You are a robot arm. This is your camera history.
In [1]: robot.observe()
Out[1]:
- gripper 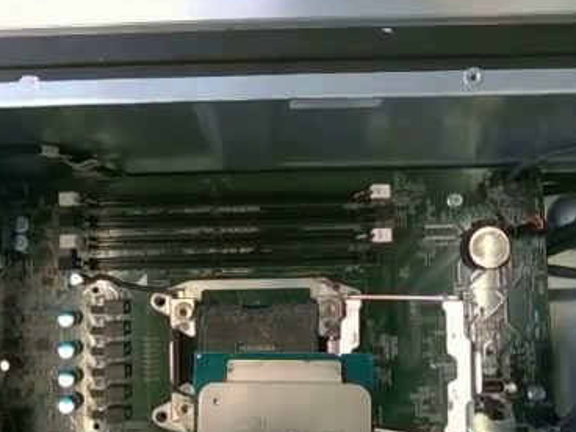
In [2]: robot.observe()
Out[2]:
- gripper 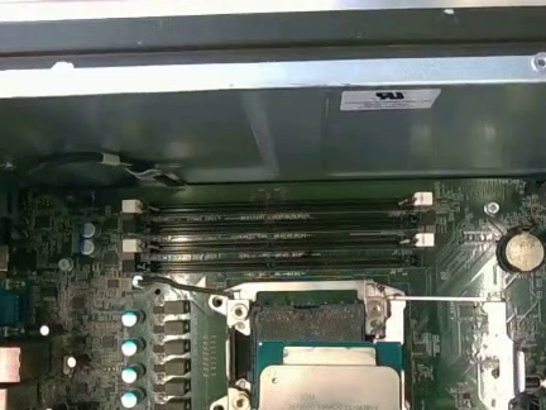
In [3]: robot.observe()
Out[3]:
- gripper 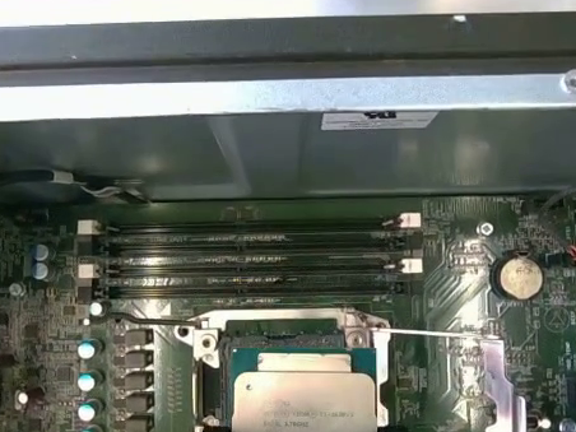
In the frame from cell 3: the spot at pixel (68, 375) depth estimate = 235 mm
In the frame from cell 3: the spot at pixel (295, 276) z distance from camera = 241 mm
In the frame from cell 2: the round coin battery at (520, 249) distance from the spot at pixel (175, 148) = 178 mm
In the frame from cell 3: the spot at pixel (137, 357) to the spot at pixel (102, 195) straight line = 77 mm
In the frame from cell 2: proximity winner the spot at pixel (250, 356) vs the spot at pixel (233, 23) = the spot at pixel (233, 23)
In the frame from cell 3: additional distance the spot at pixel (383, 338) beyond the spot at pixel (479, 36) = 137 mm
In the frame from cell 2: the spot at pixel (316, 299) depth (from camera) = 258 mm
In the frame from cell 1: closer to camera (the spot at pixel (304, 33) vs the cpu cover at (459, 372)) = the spot at pixel (304, 33)
